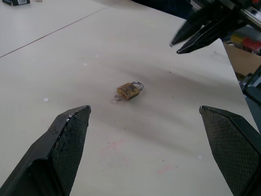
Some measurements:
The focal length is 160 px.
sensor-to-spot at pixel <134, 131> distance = 17.1 centimeters
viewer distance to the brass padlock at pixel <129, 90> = 21.2 centimeters
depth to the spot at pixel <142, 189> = 12.9 centimeters
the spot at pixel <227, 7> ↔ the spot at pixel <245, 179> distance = 18.6 centimeters
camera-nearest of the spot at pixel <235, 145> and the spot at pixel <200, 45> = the spot at pixel <235, 145>
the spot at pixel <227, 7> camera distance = 17.5 centimeters
